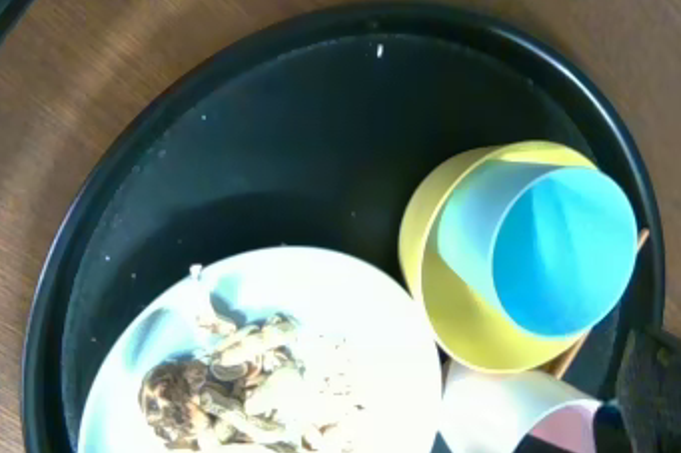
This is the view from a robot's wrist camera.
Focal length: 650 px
Input: From fingertips to the yellow bowl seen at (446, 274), what's the distance, in cm? Digits only.
Output: 24.0
Input: Operator question: is the light-blue cup to the gripper's left in this view? Reply YES or NO.
Output: NO
Input: In the direction the fingers point, how far is the light-blue cup ahead of the jaws, in cm? Digits only.
Output: 19.1
